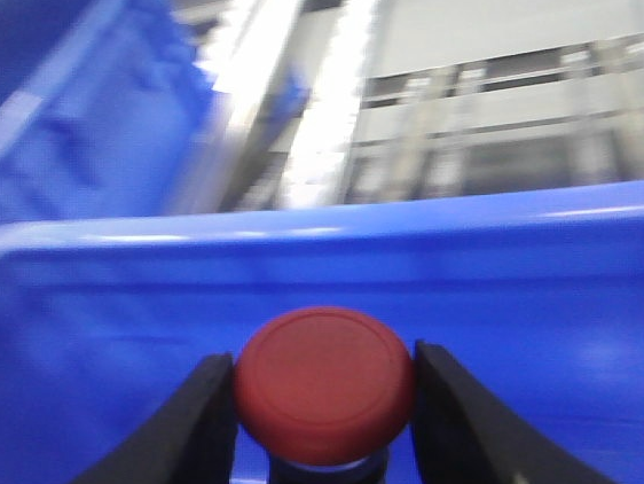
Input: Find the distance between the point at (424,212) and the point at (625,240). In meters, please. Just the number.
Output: 0.063
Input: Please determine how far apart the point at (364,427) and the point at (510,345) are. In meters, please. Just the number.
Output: 0.145
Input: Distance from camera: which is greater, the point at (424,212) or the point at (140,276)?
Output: point at (140,276)
